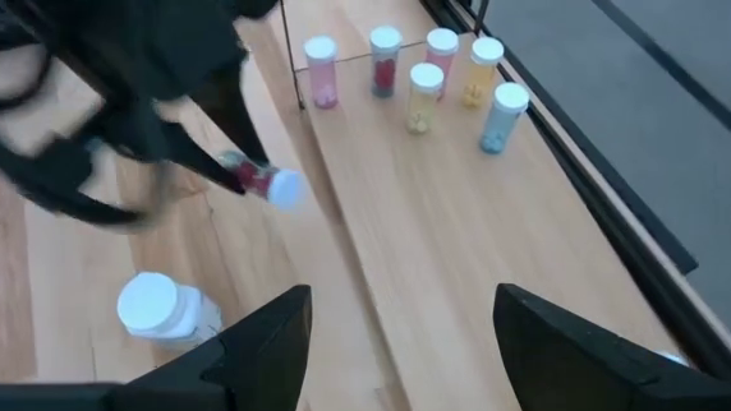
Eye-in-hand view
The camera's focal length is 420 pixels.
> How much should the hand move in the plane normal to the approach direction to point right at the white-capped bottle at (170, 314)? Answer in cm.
14.1 cm left, 9.0 cm down
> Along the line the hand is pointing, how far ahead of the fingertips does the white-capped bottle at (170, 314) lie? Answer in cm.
13.9 cm
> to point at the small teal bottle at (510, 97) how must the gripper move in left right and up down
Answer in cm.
9.8 cm right, 4.1 cm up
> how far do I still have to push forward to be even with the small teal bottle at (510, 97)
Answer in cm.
24.0 cm
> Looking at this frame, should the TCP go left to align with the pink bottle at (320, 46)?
Yes
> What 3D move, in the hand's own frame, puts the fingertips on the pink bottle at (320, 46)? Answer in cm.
5.2 cm left, 7.9 cm up, 28.0 cm forward
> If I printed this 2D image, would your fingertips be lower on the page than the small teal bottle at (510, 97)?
Yes
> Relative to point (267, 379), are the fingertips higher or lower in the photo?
Higher
